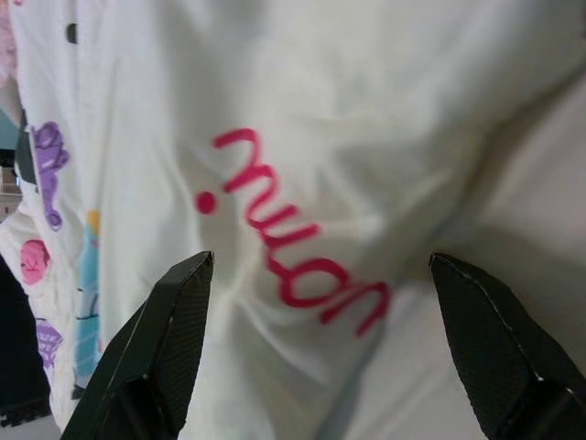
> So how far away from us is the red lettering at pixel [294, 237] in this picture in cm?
about 10.5cm
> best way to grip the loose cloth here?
pinch a raised fold gently
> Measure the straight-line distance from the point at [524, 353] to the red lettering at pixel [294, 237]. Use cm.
about 5.8cm
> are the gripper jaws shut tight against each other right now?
no, they're apart
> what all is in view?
White fabric with pinkish-red writing, some colorful printed patterns at the left, and two black gripper fingers.
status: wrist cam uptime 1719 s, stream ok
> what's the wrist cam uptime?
1719 s
